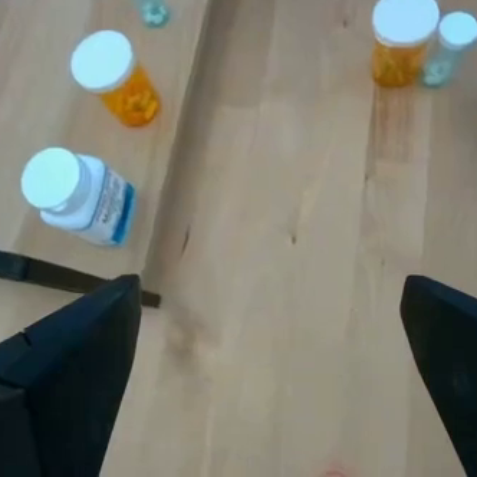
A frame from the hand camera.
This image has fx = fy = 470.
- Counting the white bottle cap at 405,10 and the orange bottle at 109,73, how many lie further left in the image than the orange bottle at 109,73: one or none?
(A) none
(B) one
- A
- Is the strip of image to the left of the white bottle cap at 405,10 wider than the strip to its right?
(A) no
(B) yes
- B
